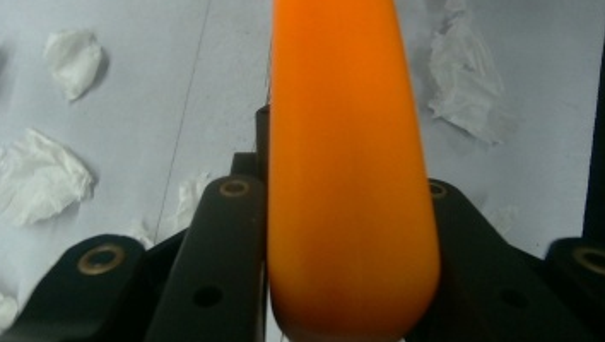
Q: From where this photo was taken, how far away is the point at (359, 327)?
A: The range from the camera to the point at (359, 327) is 6.3 cm.
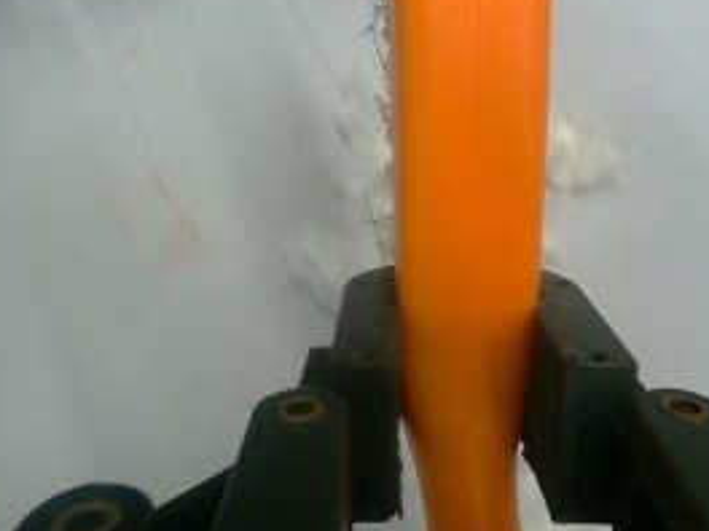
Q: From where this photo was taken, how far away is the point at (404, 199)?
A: The range from the camera to the point at (404, 199) is 8.8 cm.
